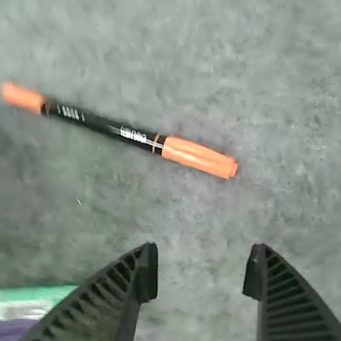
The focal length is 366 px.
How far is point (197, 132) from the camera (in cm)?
20.9
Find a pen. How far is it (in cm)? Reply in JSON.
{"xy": [120, 131], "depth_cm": 20.7}
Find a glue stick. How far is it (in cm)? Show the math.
Pixel: (19, 303)
Edge pixels: (20, 288), (22, 318)
Span in pixels = √((22 − 20)² + (318 − 288)²) = 30 px
Physical span ≈ 1.5 cm
Depth = focal length × physical span ÷ span in pixels = 366 × 1.5 ÷ 30 = 18.3 cm
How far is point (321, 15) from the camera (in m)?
0.21
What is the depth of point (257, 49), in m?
0.21
